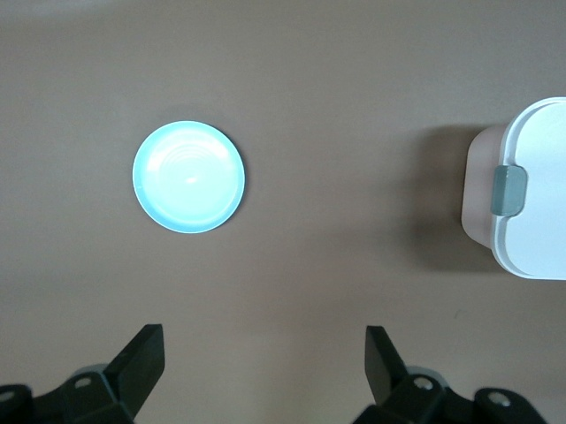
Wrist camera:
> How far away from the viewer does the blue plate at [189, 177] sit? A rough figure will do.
22 inches
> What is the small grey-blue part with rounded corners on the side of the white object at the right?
It appears to be a latch.
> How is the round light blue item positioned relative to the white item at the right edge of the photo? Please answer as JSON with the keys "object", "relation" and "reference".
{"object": "round light blue item", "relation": "to the left of", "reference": "white item at the right edge"}
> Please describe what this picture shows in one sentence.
A light blue plate and a partly visible white container with a lid and a grey-blue latch rest on a plain greyish surface, with two black gripper fingers at the bottom of the view.
